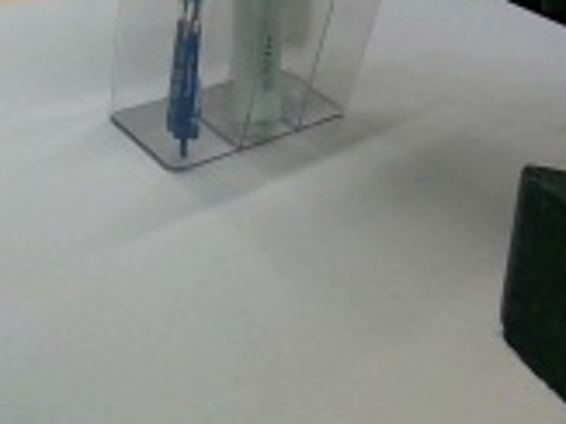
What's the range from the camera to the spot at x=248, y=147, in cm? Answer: Looks like 38.6 cm.
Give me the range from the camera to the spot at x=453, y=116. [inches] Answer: 18.1 in or so.
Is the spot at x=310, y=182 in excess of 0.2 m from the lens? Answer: Yes.
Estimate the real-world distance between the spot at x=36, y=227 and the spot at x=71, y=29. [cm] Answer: About 19.4 cm.
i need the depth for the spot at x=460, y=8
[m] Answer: Somewhere near 0.611 m.
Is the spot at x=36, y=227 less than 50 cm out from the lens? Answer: Yes.
